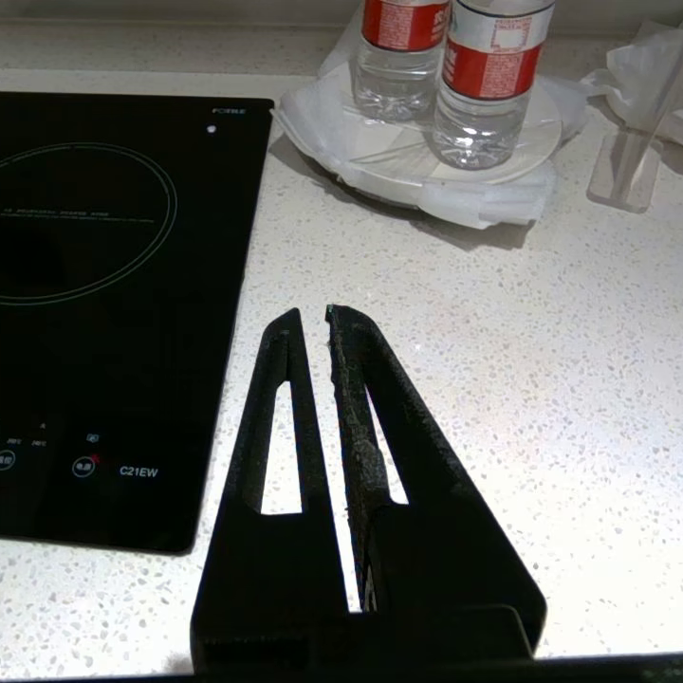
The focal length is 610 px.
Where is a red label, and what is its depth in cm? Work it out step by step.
Location: (487, 77)
Opposite edges: (443, 68), (534, 73)
Size in the image = √((534 - 443)² + (73 - 68)²) = 91 px
Real size ≈ 5.9 cm
Distance = focal length · real size / size in the image = 610 · 5.9 / 91 = 39.5 cm
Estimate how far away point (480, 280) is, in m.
0.431
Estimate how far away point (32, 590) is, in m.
0.307
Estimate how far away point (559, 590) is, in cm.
30.2
